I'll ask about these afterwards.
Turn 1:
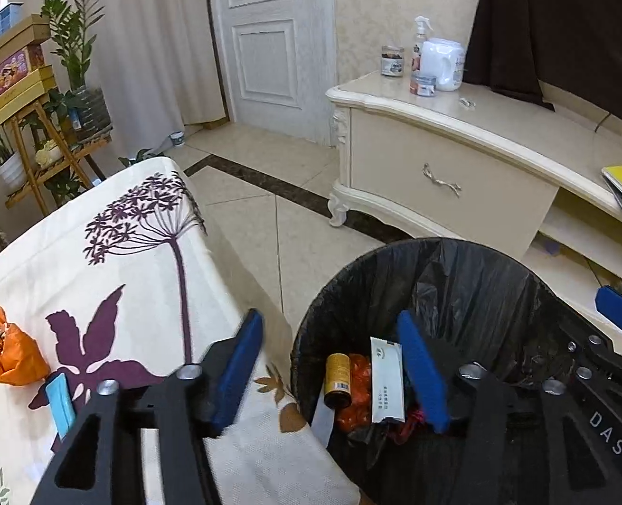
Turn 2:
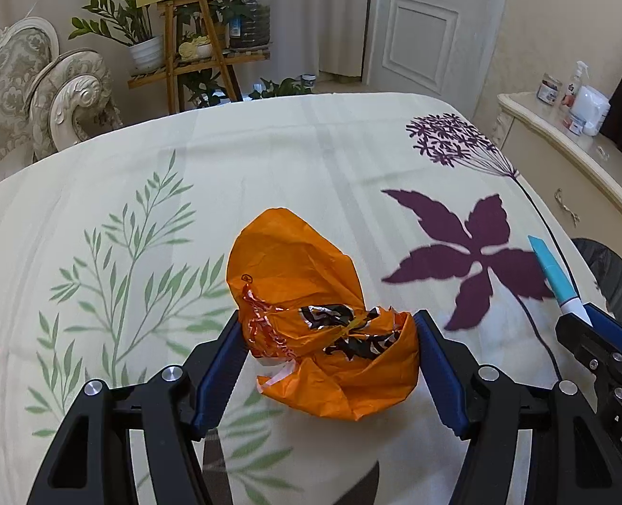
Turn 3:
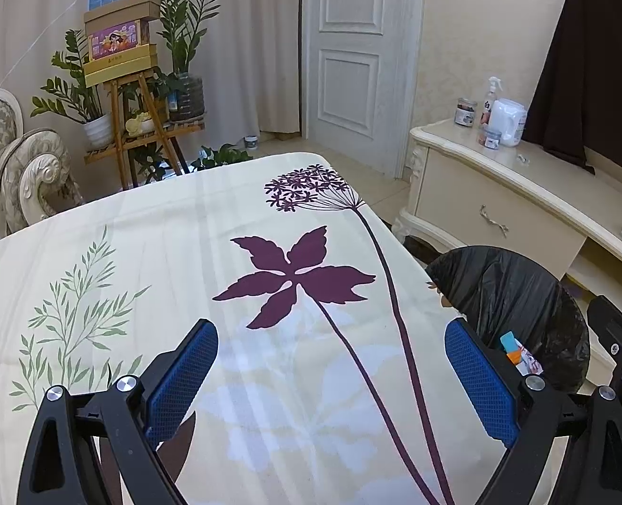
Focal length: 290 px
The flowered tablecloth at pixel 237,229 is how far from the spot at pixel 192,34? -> about 1201 millimetres
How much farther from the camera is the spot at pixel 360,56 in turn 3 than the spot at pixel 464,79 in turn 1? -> 622 millimetres
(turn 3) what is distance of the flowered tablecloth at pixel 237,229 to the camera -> about 312 millimetres
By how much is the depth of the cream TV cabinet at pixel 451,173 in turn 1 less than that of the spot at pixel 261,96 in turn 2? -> 451 millimetres
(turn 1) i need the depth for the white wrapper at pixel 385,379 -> about 245 millimetres
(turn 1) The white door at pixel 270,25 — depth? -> about 1224 millimetres
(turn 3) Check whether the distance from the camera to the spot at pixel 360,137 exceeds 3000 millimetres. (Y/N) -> N
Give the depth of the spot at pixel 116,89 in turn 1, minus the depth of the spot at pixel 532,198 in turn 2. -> 1012 millimetres
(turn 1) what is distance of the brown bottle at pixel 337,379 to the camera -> about 233 millimetres
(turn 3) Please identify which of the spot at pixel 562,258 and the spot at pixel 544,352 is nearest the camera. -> the spot at pixel 544,352
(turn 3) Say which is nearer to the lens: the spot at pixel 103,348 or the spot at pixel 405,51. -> the spot at pixel 103,348
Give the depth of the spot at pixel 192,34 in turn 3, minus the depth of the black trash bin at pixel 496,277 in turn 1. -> 678 millimetres
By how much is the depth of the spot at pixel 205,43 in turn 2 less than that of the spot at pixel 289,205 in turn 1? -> 414 millimetres
